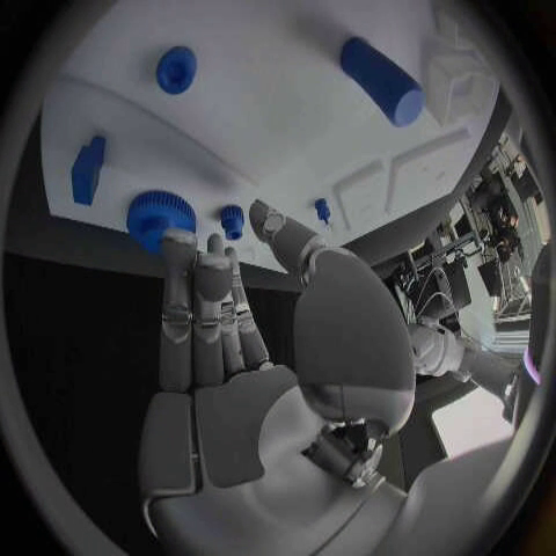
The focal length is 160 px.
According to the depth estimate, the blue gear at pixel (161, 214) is 3.9 inches from the camera.
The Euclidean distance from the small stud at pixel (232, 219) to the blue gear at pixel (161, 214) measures 2.3 inches.
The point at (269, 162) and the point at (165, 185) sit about 3.1 inches from each other.
